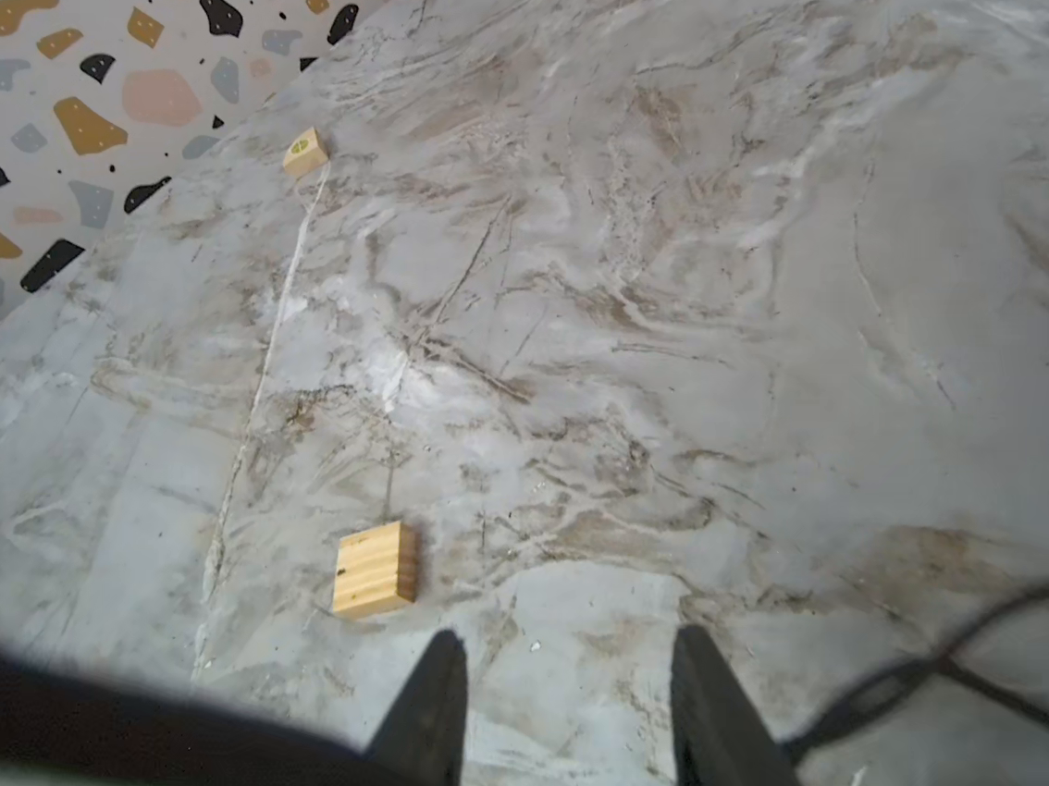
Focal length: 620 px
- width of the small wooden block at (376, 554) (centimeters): 3
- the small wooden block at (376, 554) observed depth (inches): 10
